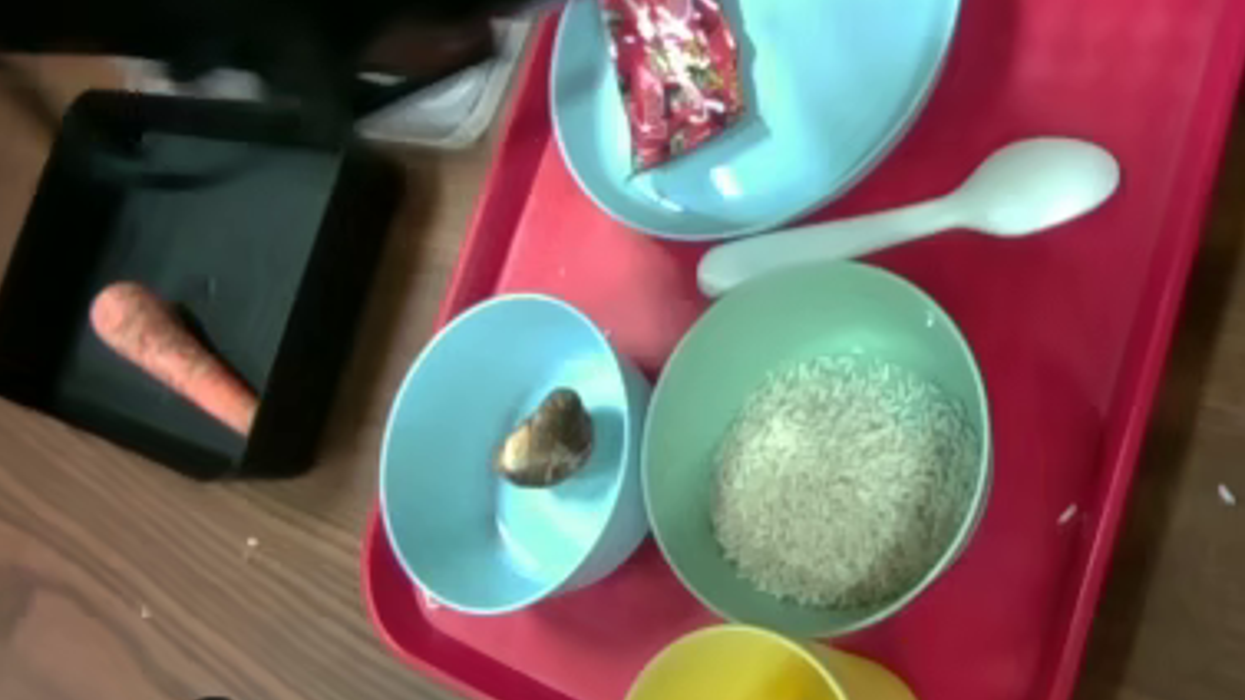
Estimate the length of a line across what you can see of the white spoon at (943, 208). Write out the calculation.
True size ≈ 15.8 cm
Endpoints: (697, 270), (1117, 165)
Apparent size = sqrt((1117 - 697)^2 + (270 - 165)^2) = 433 px
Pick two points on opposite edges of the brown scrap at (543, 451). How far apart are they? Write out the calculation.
True size ≈ 3.8 cm
Endpoints: (513, 482), (585, 409)
Apparent size = sqrt((585 - 513)^2 + (482 - 409)^2) = 103 px
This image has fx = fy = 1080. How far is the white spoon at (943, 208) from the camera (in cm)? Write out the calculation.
Depth = focal length * true size / apparent size = 1080 * 15.8 / 433 = 39.4 cm
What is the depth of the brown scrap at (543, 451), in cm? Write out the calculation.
Depth = focal length * true size / apparent size = 1080 * 3.8 / 103 = 39.8 cm
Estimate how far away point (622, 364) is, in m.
0.376
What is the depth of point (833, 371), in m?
0.377
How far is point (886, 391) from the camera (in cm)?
36.7
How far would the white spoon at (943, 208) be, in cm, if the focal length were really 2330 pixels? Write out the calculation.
Depth = focal length * true size / apparent size = 2330 * 15.8 / 433 = 85.0 cm
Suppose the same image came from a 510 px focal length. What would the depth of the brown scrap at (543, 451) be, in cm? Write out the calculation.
Depth = focal length * true size / apparent size = 510 * 3.8 / 103 = 18.8 cm
